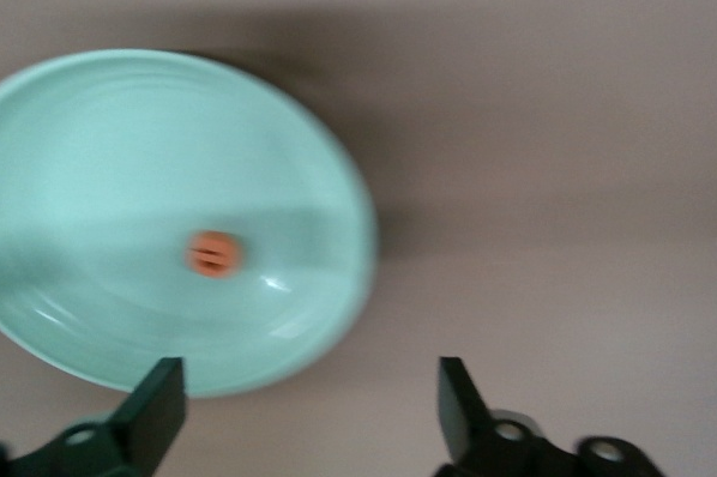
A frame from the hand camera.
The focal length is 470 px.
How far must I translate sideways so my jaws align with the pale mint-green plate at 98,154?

Left 10.5 cm.

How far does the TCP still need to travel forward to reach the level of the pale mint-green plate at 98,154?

Roughly 6.2 cm.

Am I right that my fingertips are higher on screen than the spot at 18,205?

No.

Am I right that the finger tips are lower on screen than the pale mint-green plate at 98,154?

Yes.

